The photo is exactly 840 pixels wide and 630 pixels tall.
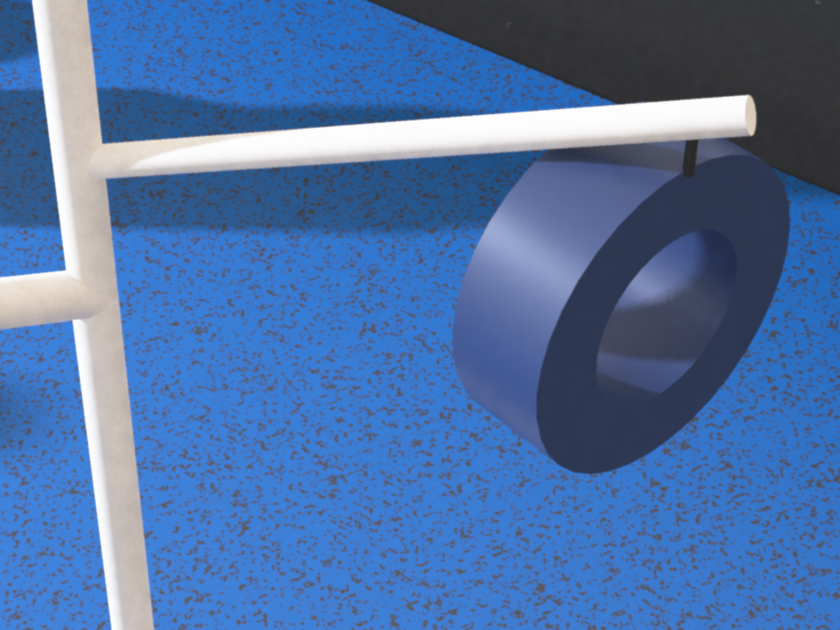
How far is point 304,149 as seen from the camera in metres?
0.321

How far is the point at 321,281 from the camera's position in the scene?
801 millimetres

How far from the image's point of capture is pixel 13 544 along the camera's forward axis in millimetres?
689

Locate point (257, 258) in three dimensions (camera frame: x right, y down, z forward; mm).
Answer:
(-65, -23, 812)

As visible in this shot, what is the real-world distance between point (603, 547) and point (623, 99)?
1.109ft

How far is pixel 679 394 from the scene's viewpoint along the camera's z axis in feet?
1.098

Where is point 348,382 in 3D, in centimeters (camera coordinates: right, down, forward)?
(-2.7, 2.5, 75.5)

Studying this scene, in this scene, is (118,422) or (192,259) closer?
(118,422)

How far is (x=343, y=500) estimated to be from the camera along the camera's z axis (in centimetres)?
70.7

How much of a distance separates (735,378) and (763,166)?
45.1cm

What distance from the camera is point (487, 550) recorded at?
69.0cm

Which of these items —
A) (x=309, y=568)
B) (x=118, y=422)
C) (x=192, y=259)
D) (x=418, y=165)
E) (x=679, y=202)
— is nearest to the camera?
(x=679, y=202)

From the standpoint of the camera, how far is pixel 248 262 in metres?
0.810

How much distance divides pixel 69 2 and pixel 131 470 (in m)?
0.104

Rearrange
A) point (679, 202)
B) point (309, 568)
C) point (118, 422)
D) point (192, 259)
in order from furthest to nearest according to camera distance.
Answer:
point (192, 259)
point (309, 568)
point (118, 422)
point (679, 202)

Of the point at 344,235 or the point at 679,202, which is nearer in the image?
the point at 679,202

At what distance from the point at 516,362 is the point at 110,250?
0.280 feet

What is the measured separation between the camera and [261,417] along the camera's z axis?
740 millimetres

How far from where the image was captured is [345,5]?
0.964m

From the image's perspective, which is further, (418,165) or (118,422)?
(418,165)

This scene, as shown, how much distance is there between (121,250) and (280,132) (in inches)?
19.73

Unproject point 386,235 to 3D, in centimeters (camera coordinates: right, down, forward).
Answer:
(-1.4, -3.2, 82.5)
